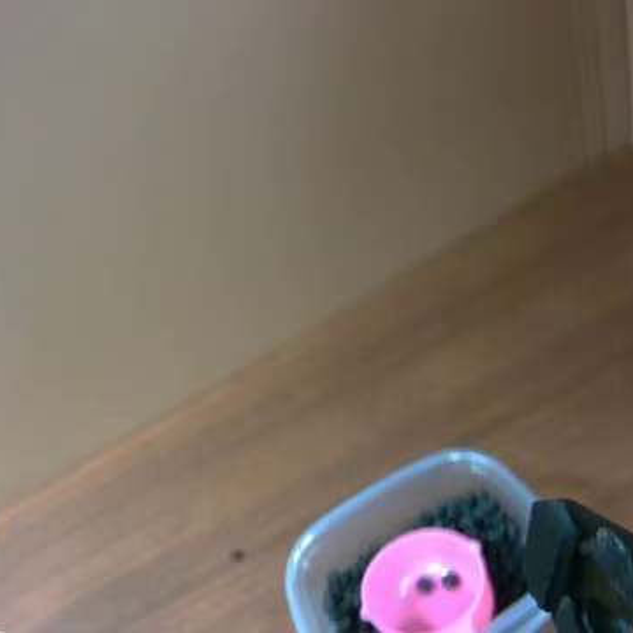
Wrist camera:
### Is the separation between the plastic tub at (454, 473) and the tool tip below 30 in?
Yep

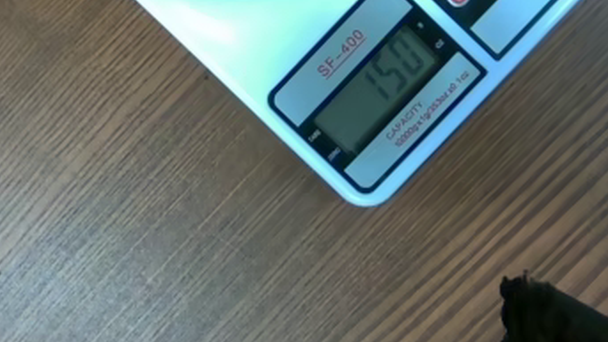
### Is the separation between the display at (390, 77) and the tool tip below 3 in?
Nope

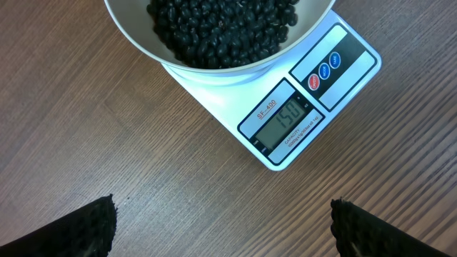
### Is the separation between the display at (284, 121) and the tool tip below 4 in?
Nope

